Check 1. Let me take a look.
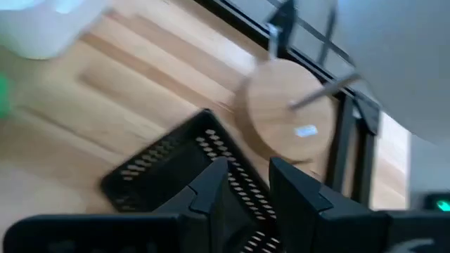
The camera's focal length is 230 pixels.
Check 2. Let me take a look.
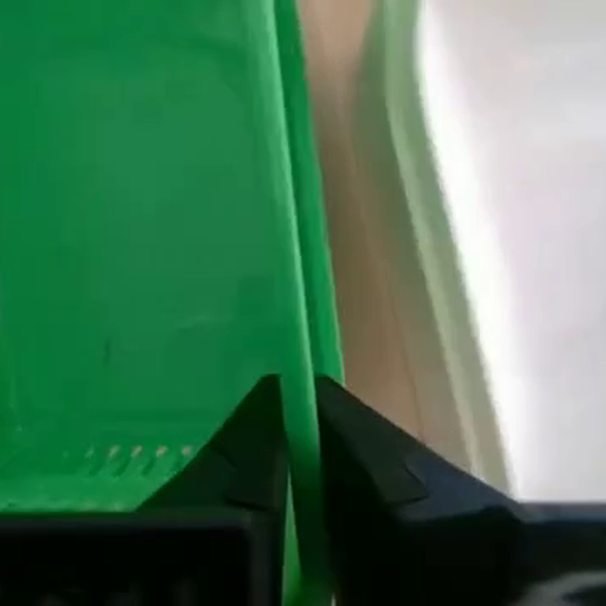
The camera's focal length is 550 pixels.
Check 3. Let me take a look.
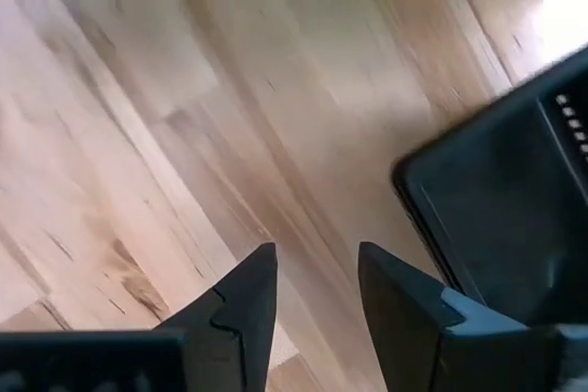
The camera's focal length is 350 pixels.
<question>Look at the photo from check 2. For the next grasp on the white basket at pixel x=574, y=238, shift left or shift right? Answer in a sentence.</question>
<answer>To center on the white basket at pixel x=574, y=238, the arm must translate right.</answer>
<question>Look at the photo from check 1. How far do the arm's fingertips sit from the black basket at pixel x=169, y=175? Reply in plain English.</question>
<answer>Distance from the fingertips to the black basket at pixel x=169, y=175: 15.6 cm.</answer>
